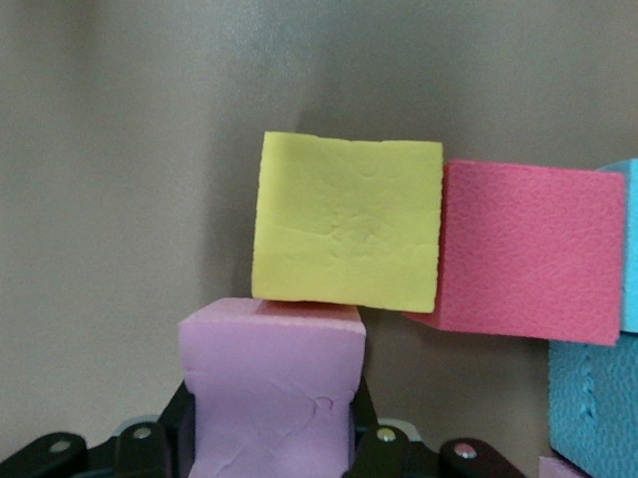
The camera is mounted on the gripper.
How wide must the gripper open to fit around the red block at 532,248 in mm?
62 millimetres
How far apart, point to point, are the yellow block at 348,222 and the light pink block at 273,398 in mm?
63 millimetres
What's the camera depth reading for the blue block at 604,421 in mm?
163 millimetres
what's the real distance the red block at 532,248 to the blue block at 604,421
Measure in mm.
78 millimetres
